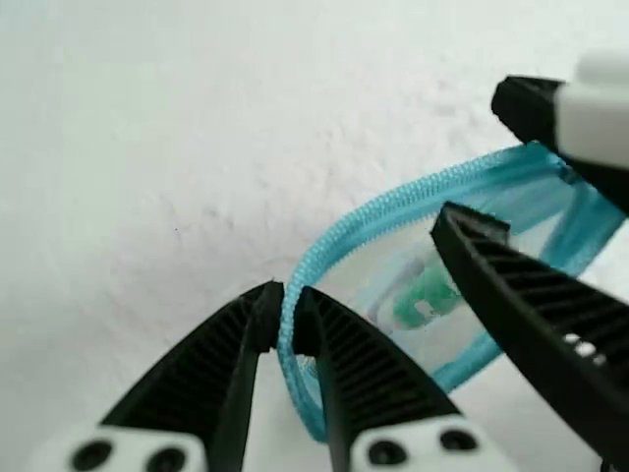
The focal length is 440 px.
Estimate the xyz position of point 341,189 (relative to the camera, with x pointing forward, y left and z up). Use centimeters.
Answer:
(32.1, -1.9, 3.3)

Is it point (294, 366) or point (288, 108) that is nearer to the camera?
point (294, 366)

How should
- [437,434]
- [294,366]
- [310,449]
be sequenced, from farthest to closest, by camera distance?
[310,449] > [294,366] > [437,434]

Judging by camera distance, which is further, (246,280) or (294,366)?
(246,280)

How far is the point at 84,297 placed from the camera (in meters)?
0.321

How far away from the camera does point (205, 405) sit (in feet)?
0.284

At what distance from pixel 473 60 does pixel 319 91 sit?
0.380ft

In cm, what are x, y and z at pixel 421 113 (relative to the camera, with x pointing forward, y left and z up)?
(32.6, -7.8, 8.9)

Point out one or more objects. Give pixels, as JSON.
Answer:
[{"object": "pouch", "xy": [392, 258]}]

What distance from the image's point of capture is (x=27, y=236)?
13.05 inches

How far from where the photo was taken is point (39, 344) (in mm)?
317

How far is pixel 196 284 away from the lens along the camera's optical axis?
0.317m

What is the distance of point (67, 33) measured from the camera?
0.357m

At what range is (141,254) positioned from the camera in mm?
323

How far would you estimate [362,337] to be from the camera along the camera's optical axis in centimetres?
10.9

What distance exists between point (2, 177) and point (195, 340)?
32.3 centimetres

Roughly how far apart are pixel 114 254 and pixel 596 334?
1.028 ft

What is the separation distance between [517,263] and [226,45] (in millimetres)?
312
